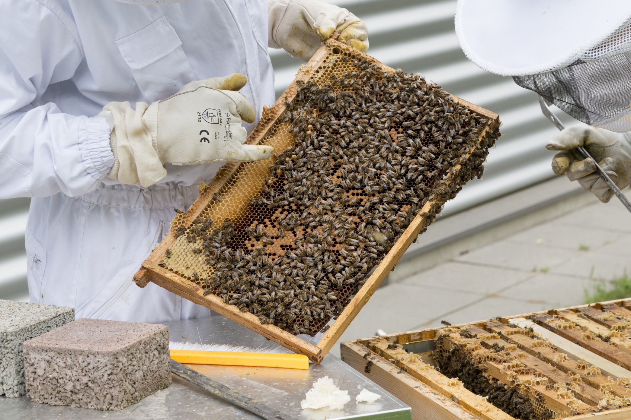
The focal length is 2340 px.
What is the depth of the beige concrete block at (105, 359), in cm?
289.6
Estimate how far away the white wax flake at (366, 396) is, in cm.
290.5
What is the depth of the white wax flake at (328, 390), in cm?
290.4
